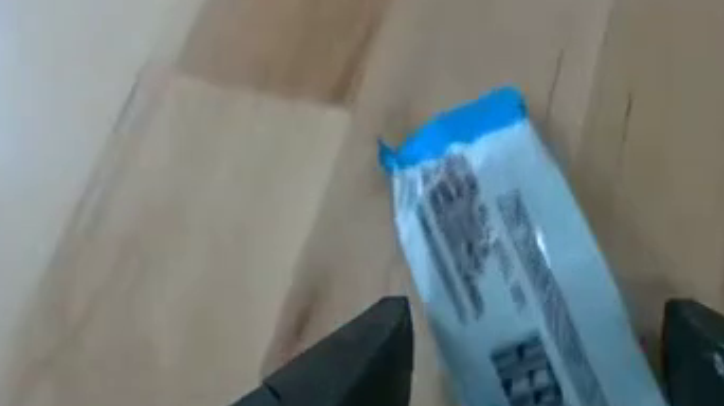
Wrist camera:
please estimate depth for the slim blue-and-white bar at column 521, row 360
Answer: 10.2 centimetres.
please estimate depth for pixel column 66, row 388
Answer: 12.6 centimetres.
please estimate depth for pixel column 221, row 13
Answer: 14.9 centimetres.
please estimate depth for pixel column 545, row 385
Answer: 10.0 centimetres.
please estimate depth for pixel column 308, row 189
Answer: 13.1 centimetres.
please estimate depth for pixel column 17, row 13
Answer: 15.7 centimetres.
